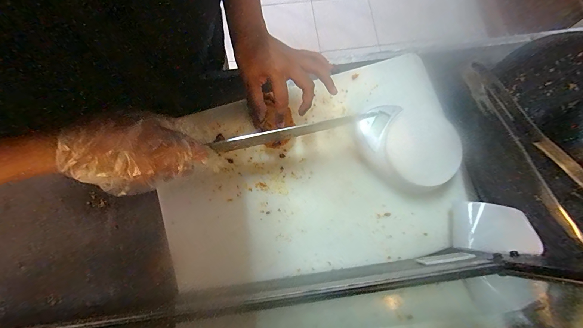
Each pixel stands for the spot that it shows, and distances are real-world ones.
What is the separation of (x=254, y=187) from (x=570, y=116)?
504mm

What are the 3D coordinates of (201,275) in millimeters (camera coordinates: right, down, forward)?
(-121, 150, 366)

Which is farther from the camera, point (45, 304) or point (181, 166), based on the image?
point (45, 304)

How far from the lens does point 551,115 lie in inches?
17.98

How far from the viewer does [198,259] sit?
37.4 centimetres

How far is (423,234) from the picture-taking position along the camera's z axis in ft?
1.297

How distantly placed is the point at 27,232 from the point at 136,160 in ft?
0.894

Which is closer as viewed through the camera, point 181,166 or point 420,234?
point 181,166

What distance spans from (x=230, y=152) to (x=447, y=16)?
5.530 feet

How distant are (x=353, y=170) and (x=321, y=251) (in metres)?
0.126

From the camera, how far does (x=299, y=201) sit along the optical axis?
1.301 ft

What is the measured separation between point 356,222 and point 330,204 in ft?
0.149

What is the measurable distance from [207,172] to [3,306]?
1.049 feet

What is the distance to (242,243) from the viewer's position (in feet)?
1.253

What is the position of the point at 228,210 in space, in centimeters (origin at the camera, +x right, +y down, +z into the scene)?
(-9.1, 6.7, 39.1)

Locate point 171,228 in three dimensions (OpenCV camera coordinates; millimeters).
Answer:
(-169, 91, 383)

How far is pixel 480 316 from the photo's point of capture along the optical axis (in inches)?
13.96

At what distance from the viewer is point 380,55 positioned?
0.451 m

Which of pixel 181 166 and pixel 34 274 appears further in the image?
pixel 34 274

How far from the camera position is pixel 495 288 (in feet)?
1.142

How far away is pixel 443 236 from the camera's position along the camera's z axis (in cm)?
39.2
